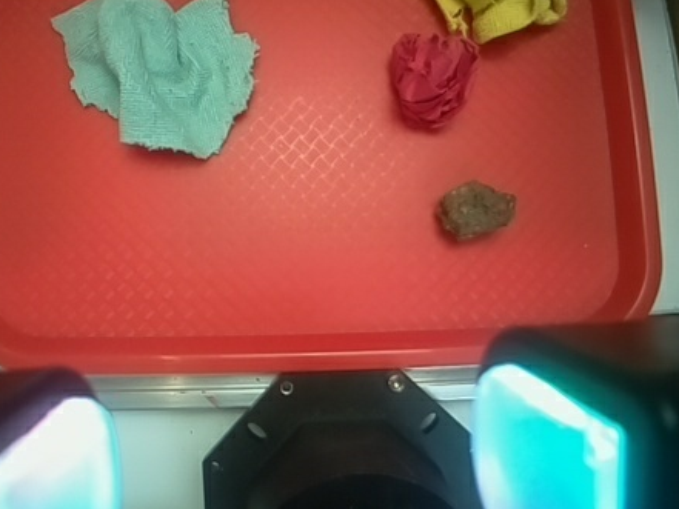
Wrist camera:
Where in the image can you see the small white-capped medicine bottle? no small white-capped medicine bottle in view
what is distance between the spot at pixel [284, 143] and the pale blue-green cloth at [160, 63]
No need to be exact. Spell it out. eighty-seven millimetres
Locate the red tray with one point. [291, 263]
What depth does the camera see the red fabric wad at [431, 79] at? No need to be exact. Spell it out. two hundred eighty-three millimetres
